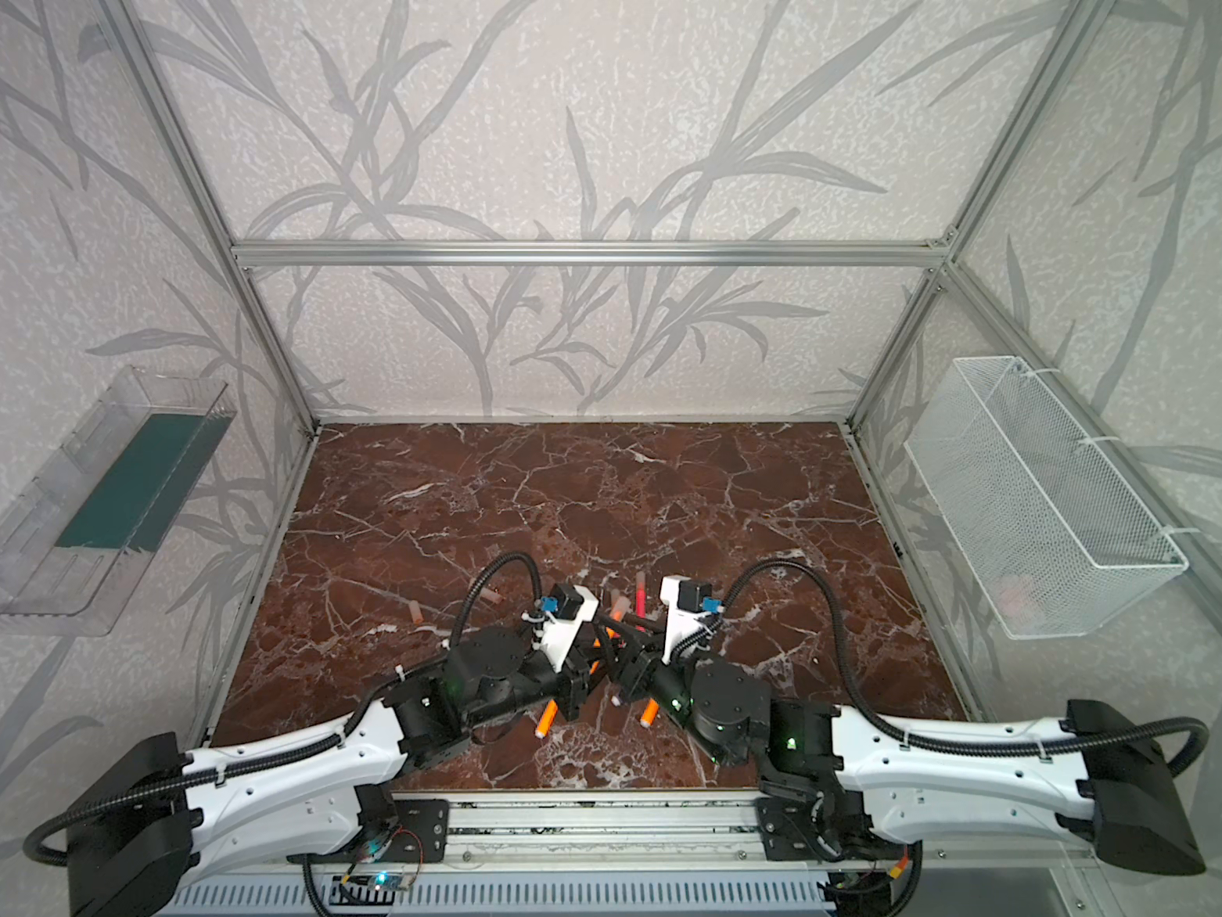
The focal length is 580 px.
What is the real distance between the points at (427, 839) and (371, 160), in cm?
96.0
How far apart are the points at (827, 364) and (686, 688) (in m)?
0.841
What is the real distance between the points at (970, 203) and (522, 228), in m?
0.709
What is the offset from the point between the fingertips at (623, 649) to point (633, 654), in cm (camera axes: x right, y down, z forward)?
0.2, -2.0, -8.3
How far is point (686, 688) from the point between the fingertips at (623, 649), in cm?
12.1
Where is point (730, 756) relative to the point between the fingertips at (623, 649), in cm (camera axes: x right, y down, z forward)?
8.8, 5.9, -14.8
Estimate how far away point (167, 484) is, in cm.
65.5
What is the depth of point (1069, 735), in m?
0.457
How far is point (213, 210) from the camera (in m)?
0.896
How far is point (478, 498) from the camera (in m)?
1.113
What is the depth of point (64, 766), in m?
0.669
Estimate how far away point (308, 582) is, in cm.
99.7
